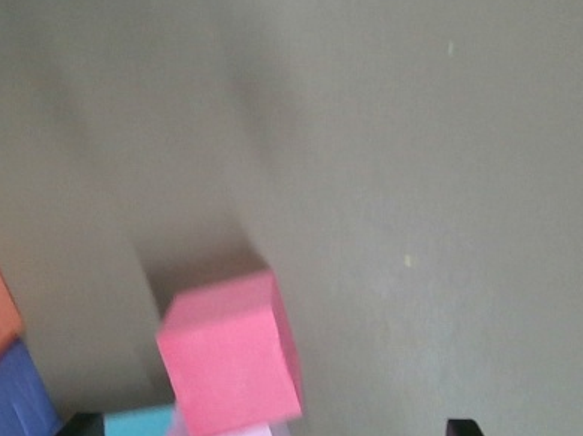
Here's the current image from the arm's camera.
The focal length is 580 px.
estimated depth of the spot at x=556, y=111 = 31.9 centimetres.
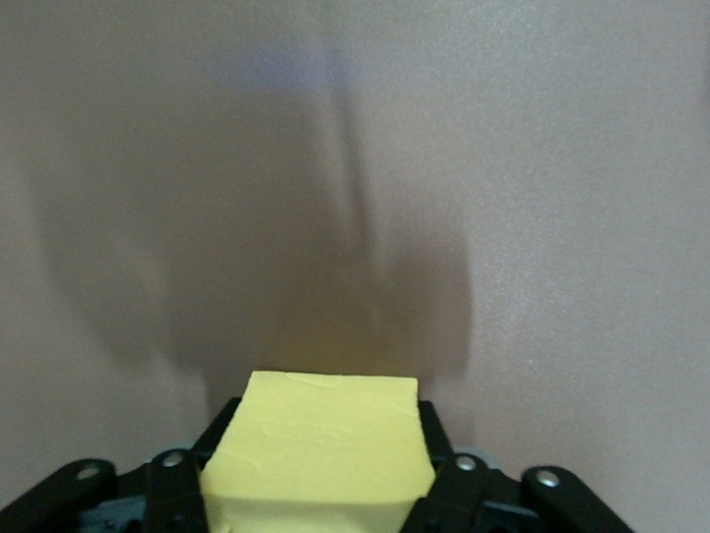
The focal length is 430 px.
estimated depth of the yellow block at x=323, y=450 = 12.2 centimetres.
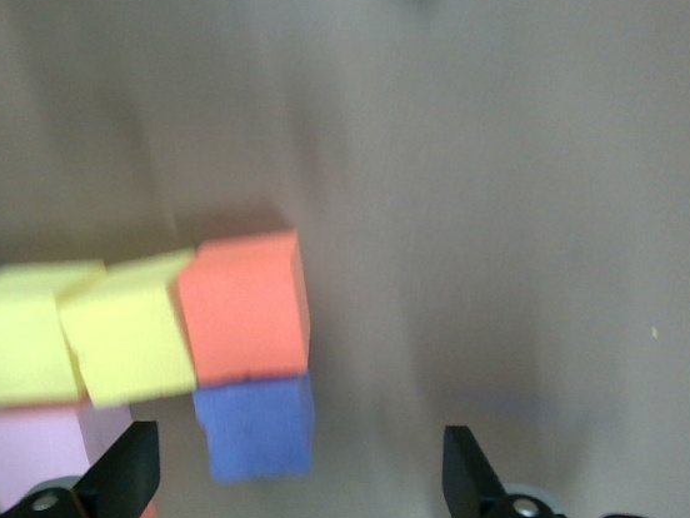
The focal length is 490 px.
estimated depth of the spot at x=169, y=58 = 27.0 centimetres.
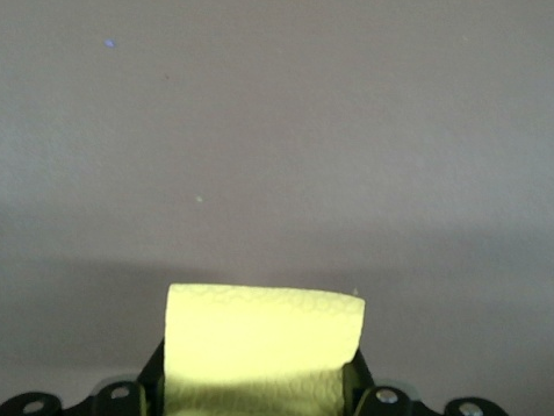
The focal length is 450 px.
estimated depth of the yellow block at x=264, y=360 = 13.3 centimetres.
